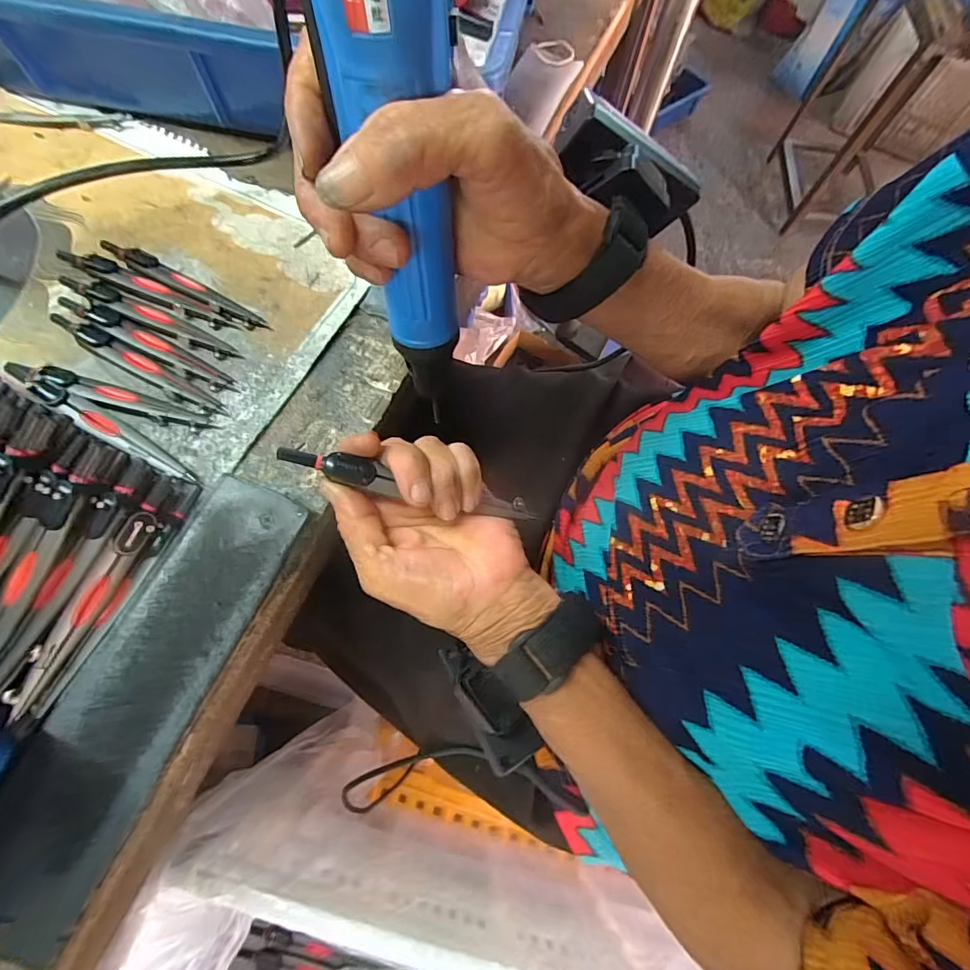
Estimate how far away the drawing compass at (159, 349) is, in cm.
30.1
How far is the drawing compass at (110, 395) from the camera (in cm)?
28.3
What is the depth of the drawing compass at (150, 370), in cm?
29.5
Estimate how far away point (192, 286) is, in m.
0.314
